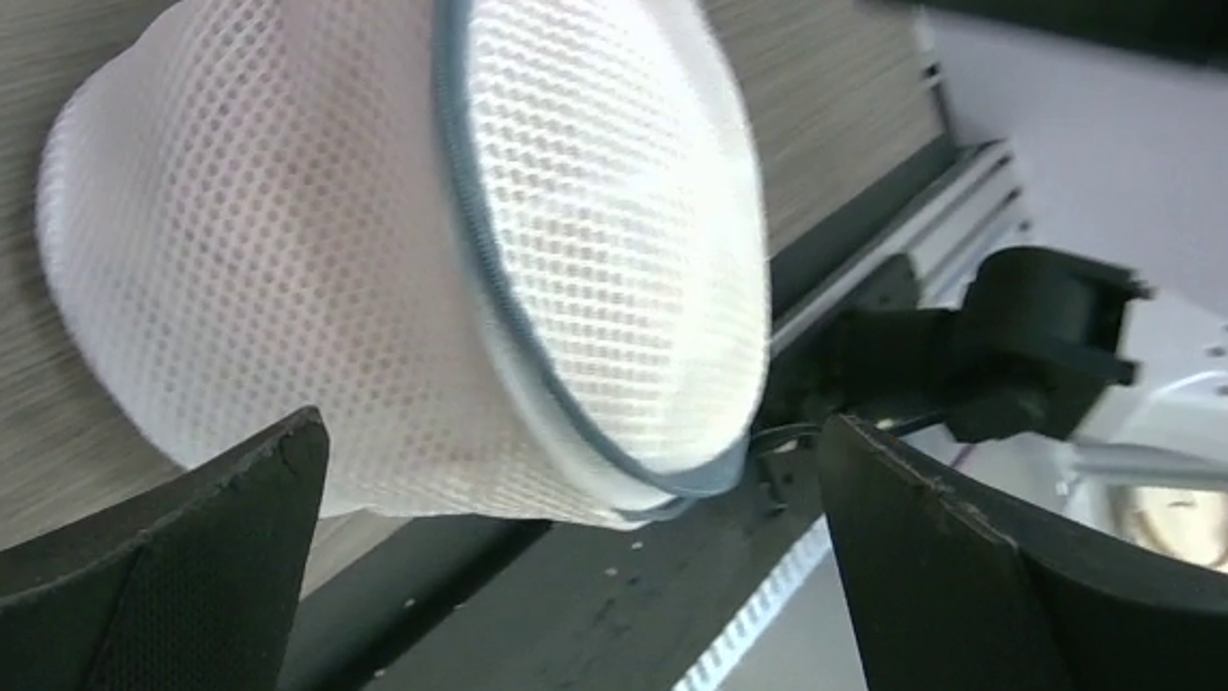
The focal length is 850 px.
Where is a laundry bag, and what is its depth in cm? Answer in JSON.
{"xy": [418, 181], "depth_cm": 16.8}
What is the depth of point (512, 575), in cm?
33.6
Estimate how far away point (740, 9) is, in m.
0.460
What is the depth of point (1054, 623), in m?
0.075
